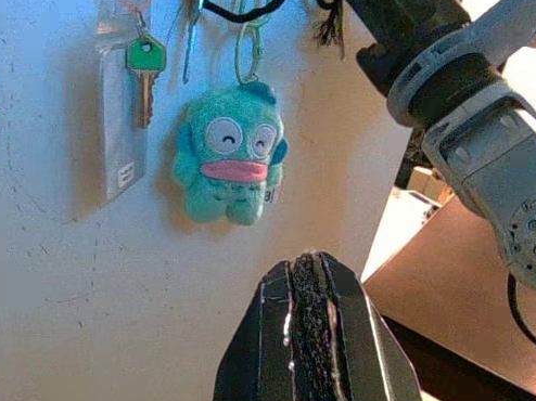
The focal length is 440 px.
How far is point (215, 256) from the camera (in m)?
0.297
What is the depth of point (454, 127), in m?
0.251
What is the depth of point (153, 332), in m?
0.299
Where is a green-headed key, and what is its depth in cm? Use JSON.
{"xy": [147, 56], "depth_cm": 20.1}
